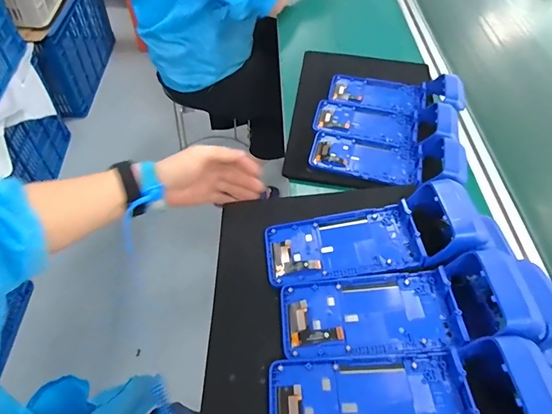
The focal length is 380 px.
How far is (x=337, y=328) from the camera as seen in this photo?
382 mm

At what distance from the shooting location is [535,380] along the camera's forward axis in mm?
303

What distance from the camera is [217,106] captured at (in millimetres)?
1577

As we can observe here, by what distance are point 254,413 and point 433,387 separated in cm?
15.8

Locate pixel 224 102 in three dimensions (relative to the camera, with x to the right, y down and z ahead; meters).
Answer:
(-0.214, -0.434, 1.591)

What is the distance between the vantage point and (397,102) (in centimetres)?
71.2

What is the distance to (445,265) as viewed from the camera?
39.9cm

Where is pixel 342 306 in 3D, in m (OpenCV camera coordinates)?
(0.068, 0.102, 0.398)

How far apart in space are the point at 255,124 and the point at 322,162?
31.90 inches

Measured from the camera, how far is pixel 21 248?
0.367 metres

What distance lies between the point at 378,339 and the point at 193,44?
2.987 ft

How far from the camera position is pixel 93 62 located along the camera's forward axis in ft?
6.734

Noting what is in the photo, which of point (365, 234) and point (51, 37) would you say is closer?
point (365, 234)

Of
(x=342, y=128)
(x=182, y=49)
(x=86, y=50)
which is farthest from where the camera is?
(x=86, y=50)

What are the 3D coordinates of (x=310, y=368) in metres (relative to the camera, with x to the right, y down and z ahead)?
(0.032, 0.151, 0.360)

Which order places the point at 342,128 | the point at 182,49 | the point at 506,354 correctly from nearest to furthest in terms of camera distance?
the point at 506,354
the point at 342,128
the point at 182,49

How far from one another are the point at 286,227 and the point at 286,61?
20.59 inches

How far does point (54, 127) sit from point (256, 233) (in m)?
1.544

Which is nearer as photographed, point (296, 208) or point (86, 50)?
point (296, 208)

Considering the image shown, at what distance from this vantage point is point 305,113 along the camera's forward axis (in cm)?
71.3

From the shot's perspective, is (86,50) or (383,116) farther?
(86,50)

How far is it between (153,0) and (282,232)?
0.801 meters

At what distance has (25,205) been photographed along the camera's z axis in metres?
0.383
